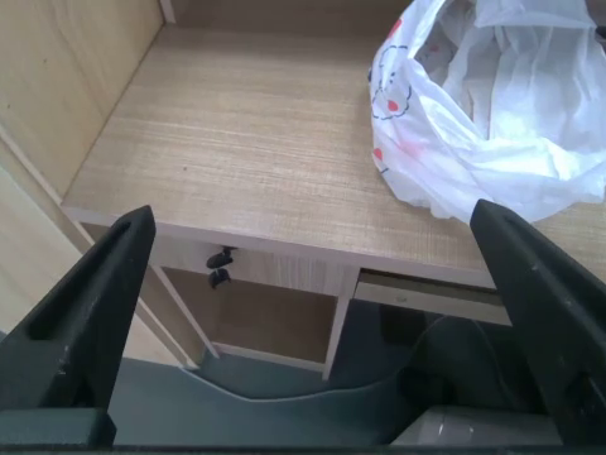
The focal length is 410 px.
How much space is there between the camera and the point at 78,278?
92mm

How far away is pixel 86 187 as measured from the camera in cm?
42.7

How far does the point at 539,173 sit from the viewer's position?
0.295 meters

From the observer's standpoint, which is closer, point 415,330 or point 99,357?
point 99,357

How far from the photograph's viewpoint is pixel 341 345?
106.6cm

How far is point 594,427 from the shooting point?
0.270ft

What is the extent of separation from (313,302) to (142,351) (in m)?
0.418

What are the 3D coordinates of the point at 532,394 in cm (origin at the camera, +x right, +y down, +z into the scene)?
(54.2, 39.8, 101.6)

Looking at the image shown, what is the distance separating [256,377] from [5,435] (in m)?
1.025

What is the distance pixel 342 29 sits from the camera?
589mm

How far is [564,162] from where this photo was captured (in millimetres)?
293

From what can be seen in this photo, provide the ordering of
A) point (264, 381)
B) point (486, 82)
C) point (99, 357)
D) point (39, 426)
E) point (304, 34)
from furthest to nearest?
point (264, 381) → point (304, 34) → point (486, 82) → point (99, 357) → point (39, 426)

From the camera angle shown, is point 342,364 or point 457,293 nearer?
point 457,293

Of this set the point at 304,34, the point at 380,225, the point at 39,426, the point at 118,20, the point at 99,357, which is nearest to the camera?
the point at 39,426

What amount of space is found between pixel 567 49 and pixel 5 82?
1.904ft

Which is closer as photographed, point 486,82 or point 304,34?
point 486,82

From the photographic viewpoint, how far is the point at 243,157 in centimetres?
45.2

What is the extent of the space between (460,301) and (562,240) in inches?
4.87

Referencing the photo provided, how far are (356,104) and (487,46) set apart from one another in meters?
0.186

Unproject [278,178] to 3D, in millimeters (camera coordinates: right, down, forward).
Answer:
(-28, -51, 439)

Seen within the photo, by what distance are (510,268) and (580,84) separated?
1.499ft

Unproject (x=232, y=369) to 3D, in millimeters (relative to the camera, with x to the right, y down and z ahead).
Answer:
(-180, 360, 1029)

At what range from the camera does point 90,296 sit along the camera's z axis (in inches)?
3.45
